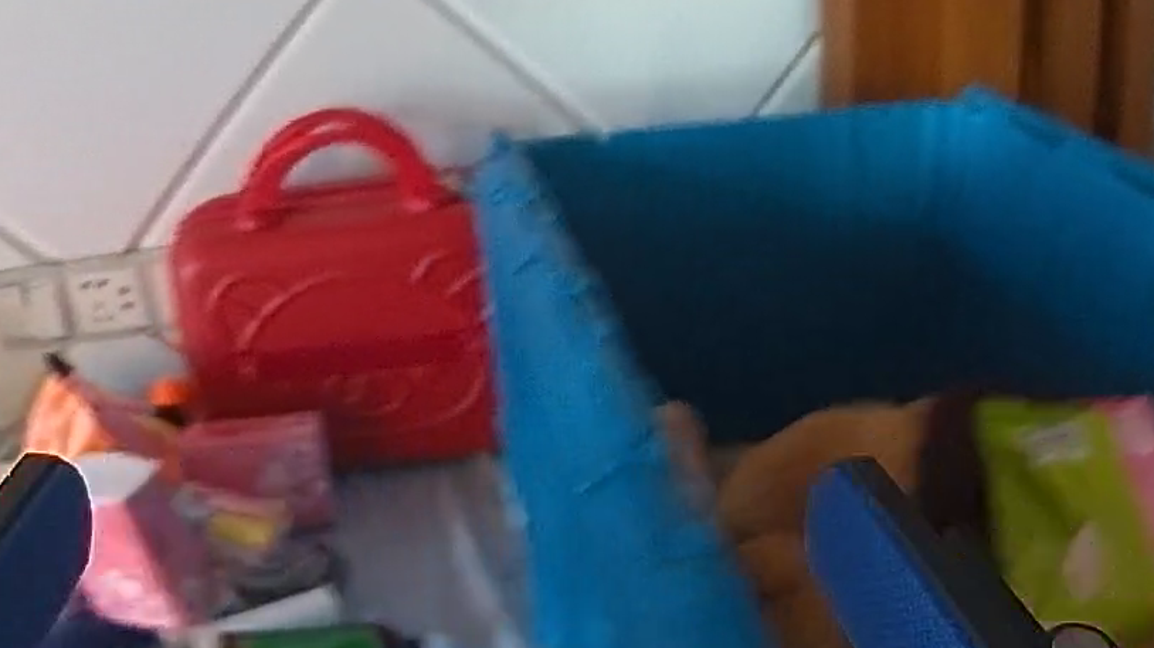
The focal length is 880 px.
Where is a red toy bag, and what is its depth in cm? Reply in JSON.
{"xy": [336, 302], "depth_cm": 65.9}
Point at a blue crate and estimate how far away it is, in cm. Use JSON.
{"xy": [753, 270], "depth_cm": 62.8}
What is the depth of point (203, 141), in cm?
77.0
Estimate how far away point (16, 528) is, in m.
0.092
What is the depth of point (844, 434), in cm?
37.2
